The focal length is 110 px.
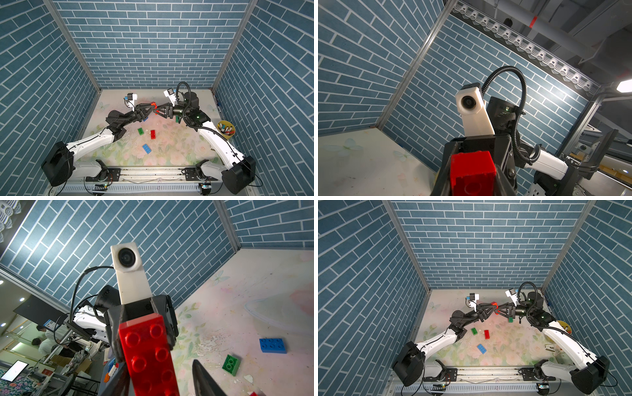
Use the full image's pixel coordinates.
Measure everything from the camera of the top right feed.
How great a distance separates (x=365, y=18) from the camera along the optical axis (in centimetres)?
38.5

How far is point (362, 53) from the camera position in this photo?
43.5 centimetres

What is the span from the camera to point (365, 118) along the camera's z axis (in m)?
0.600

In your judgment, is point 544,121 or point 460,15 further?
point 460,15

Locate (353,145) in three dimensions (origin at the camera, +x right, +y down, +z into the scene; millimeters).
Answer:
(-516, 164, 481)

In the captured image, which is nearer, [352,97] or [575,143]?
[352,97]

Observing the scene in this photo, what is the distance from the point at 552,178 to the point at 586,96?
1.749ft

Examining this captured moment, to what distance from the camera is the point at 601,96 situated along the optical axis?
0.592 metres

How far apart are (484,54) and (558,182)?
64.3 centimetres

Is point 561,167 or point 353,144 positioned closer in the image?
point 561,167

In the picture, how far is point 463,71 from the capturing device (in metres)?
0.681

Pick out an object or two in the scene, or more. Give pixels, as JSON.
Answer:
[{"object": "long red lego brick", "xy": [472, 171]}]

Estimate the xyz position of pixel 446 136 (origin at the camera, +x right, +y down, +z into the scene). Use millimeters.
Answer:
(-157, 184, 680)

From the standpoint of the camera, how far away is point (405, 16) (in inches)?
19.81

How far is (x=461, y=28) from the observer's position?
688 mm

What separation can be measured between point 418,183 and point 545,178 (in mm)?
532

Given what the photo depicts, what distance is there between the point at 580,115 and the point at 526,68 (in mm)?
384

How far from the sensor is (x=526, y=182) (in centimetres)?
64.8
